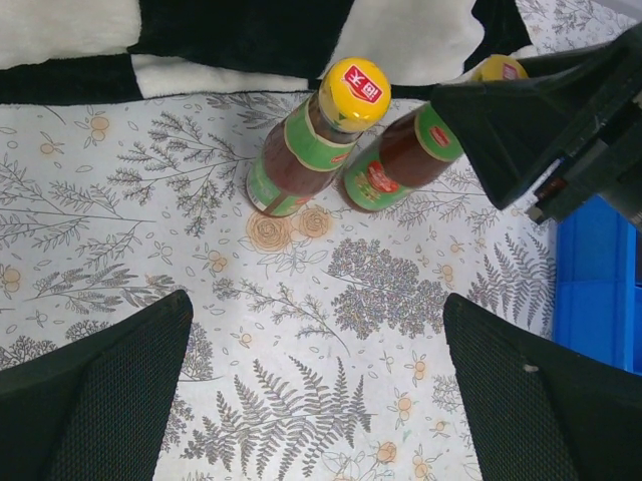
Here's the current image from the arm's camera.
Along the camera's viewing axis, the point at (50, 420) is 71 millimetres out.
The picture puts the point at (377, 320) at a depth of 389 millimetres.
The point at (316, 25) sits 316 millimetres from the camera.
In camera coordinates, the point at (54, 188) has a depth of 322 millimetres.
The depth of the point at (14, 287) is 306 millimetres.
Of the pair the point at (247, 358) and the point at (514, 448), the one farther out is the point at (247, 358).
